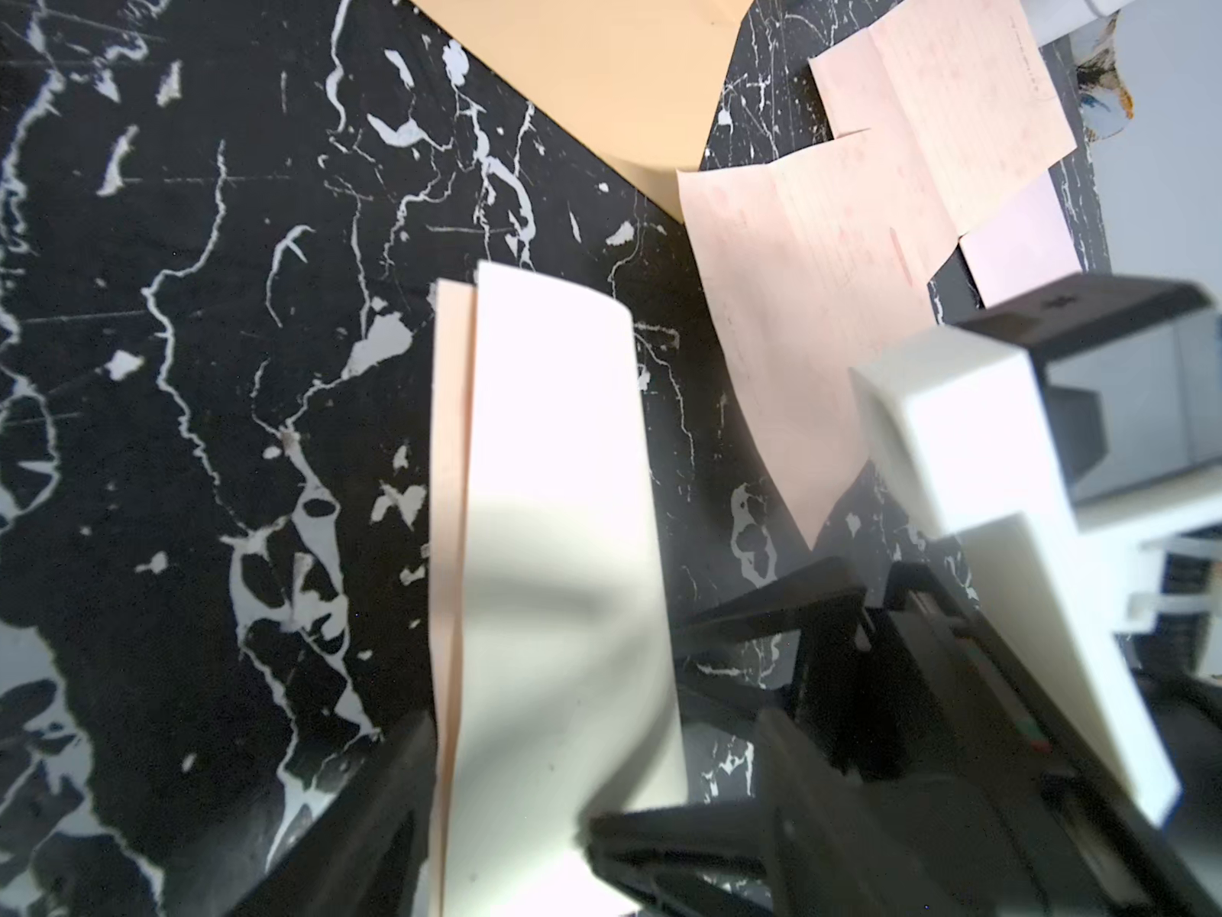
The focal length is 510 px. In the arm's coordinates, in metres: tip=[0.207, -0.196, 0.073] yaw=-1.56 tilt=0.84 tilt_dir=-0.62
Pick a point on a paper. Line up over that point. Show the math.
Paper: pixel (620, 68)
Where the gripper would land: (534, 701)
Offset right in the picture ≈ 0.049 m
Offset up in the picture ≈ 0.208 m
Picture right, in the arm's axes = (cos(yaw), sin(yaw)) = (cos(-1.56), sin(-1.56)) = (0.011, -1.000)
Picture up, in the arm's axes = (-sin(yaw), cos(yaw)) = (1.000, 0.011)
Move = offset right × picture right + offset up × picture up = 0.049 × (0.011, -1.000) + 0.208 × (1.000, 0.011) = (0.209, -0.047) m
Target = tip + move = (0.207, -0.196) + (0.209, -0.047) = (0.416, -0.243) m
Length of the move = √(0.209² + (-0.047)²) = 0.214 m
Lined up before moving (within 0.02 m)? 0.214 ≥ 0.02, so no
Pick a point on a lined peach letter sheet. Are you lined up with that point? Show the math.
Lined peach letter sheet: pixel (823, 240)
Where the gripper would land: (534, 701)
Offset right in the picture ≈ 0.172 m
Offset up in the picture ≈ 0.174 m
Picture right, in the arm's axes = (cos(yaw), sin(yaw)) = (cos(-1.56), sin(-1.56)) = (0.011, -1.000)
Picture up, in the arm's axes = (-sin(yaw), cos(yaw)) = (1.000, 0.011)
Move = offset right × picture right + offset up × picture up = 0.172 × (0.011, -1.000) + 0.174 × (1.000, 0.011) = (0.176, -0.170) m
Target = tip + move = (0.207, -0.196) + (0.176, -0.170) = (0.383, -0.366) m
Length of the move = √(0.176² + (-0.170)²) = 0.245 m
Lined up (within 0.02 m)? 0.245 ≥ 0.02, so no
